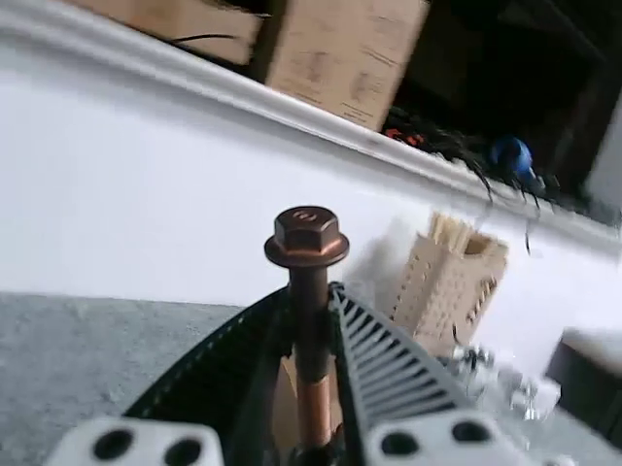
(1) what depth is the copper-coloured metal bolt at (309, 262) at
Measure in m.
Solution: 0.113
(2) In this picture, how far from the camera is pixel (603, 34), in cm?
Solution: 99.5
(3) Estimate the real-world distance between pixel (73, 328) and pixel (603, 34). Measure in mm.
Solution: 1194
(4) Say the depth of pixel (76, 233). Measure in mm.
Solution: 424
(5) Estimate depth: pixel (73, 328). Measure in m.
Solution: 0.424
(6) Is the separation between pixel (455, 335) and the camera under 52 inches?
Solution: yes
